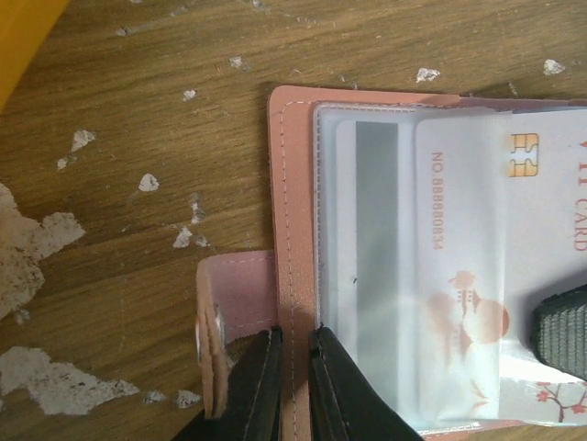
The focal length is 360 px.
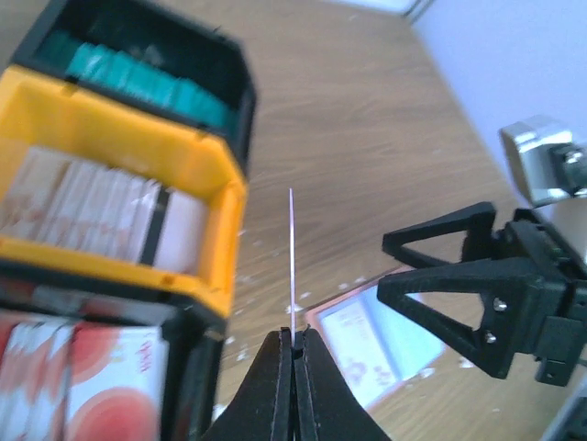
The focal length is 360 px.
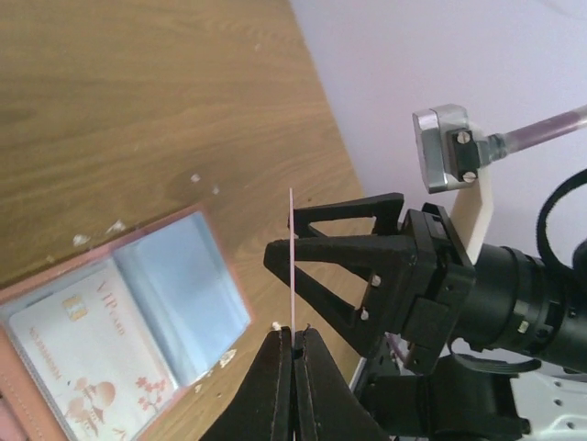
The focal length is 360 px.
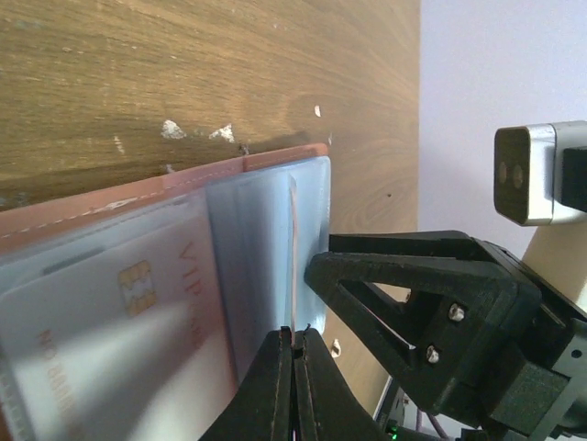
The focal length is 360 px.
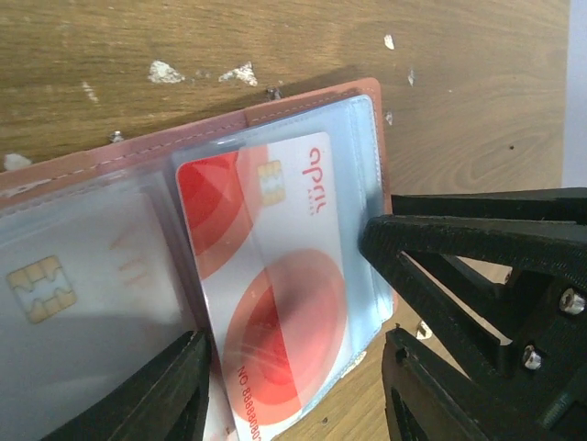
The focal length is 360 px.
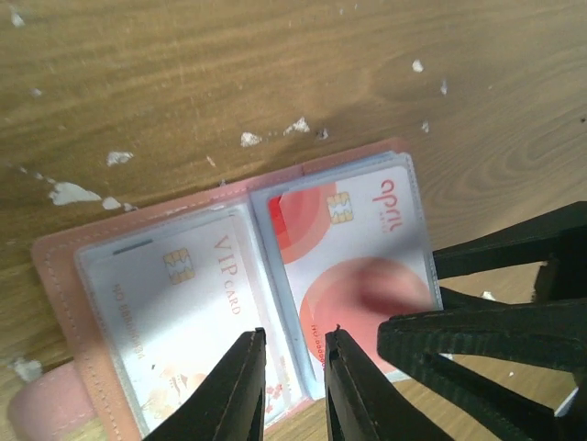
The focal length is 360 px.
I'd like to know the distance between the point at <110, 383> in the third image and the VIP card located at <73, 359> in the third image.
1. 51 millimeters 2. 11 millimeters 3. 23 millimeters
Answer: 3
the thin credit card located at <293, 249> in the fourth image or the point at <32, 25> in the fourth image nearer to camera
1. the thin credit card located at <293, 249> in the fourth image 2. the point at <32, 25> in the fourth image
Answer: 2
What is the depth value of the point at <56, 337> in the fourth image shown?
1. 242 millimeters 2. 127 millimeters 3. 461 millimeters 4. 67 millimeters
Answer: 4
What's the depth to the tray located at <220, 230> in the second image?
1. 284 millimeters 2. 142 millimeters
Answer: 1
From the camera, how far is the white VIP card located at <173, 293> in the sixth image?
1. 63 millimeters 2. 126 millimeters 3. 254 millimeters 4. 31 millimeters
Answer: 2
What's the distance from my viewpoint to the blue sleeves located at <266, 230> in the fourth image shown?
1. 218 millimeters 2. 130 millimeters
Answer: 2
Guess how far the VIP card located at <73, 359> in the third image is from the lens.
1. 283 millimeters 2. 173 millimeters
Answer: 2
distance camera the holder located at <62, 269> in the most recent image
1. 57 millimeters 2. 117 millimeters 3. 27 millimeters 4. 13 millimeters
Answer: 2
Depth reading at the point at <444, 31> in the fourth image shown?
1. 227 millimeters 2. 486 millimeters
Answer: 2
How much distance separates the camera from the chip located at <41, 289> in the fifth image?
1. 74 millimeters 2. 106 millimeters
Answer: 1
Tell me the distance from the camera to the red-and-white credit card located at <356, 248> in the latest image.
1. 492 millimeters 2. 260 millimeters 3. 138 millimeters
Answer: 3
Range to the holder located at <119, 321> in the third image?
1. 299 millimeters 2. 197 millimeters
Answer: 2
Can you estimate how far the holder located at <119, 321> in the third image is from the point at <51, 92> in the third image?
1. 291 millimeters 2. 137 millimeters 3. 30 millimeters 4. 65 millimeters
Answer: 2
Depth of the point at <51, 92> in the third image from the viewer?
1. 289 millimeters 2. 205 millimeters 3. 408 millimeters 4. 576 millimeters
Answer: 2
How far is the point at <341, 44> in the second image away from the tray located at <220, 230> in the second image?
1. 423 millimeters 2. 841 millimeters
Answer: 1
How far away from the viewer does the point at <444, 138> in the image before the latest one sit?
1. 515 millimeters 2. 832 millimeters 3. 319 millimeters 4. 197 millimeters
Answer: 4
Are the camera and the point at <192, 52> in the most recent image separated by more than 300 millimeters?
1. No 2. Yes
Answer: 1
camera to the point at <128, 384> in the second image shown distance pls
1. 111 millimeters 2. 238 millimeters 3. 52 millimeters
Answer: 2
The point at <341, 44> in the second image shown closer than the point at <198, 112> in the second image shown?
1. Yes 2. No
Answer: 2
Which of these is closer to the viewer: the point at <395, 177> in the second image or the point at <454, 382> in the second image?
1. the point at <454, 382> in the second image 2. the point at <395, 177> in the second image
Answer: 1
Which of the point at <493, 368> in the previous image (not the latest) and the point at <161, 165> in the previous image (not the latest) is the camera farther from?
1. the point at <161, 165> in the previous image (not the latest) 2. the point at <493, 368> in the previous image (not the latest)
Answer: 2
